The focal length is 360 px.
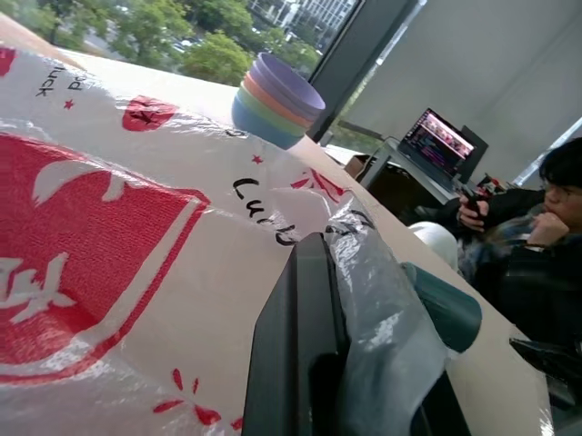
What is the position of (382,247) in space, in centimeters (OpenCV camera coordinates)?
(2.1, 0.6, 8.0)

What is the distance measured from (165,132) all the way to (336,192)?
82mm

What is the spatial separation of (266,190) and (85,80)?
0.122m

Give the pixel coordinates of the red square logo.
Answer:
(83, 263)

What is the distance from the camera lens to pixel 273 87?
473mm

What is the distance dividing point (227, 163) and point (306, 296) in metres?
0.091

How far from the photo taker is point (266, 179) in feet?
0.464

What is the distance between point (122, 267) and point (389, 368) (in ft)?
0.347

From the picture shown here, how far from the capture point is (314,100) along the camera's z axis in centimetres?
54.5

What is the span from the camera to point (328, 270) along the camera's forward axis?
76mm

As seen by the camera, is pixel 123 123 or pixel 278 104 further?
pixel 278 104

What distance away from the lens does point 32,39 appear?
0.349 m

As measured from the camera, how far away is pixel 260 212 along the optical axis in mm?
136

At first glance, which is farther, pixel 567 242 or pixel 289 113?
pixel 567 242

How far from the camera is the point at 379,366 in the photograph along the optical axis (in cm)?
6.8

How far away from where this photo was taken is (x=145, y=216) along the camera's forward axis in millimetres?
139

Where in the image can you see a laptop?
[441,140]

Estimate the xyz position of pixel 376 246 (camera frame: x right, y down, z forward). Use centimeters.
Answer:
(1.9, 0.6, 7.9)

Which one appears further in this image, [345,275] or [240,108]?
[240,108]
